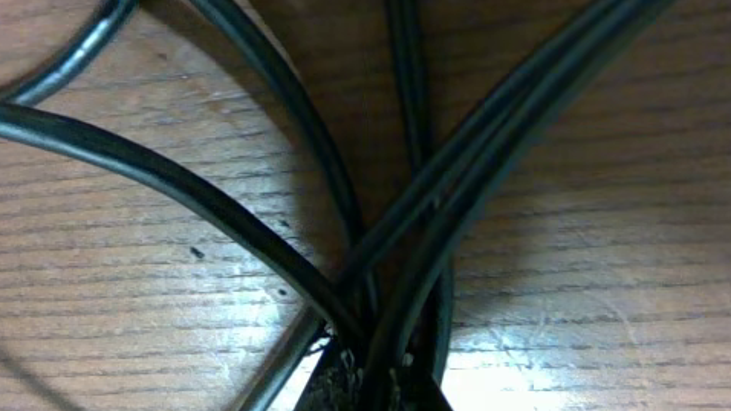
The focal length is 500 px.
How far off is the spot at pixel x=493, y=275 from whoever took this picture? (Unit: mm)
87mm

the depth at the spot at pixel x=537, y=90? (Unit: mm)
71mm

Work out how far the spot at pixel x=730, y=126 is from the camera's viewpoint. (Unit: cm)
7.3cm

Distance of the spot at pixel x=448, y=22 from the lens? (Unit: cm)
7.3cm

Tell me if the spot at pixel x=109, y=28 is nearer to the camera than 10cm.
yes

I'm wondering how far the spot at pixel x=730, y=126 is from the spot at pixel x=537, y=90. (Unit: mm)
30mm

